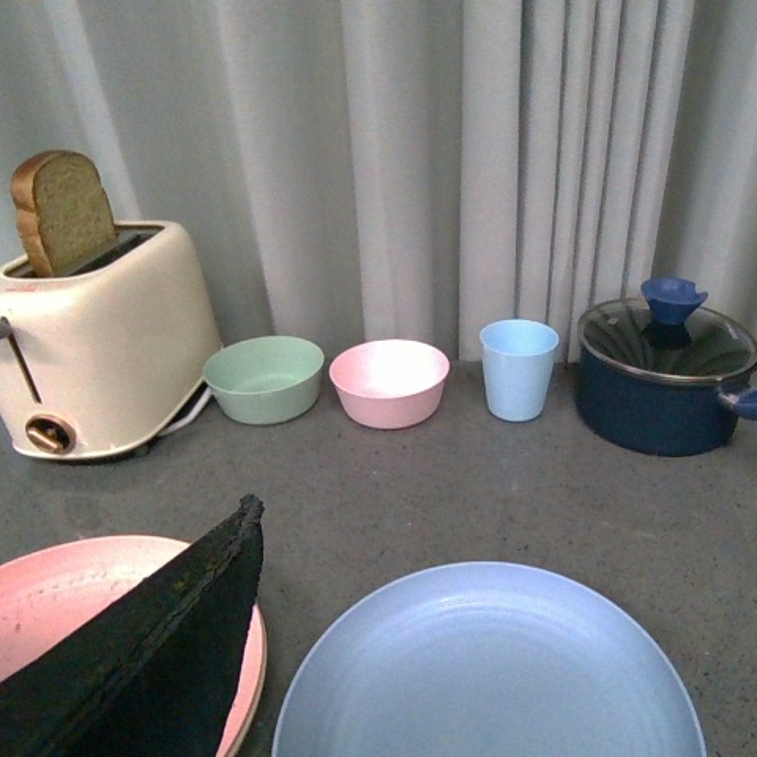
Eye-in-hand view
**The pink plate at pixel 41,600: offset from the fingertips, in the hand frame? In millimeters, please.**
286 mm to the left / 254 mm down / 204 mm forward.

**If the gripper moves 200 mm in the direction it points, is it still short of the blue plate at pixel 491,671, or not?**
No.

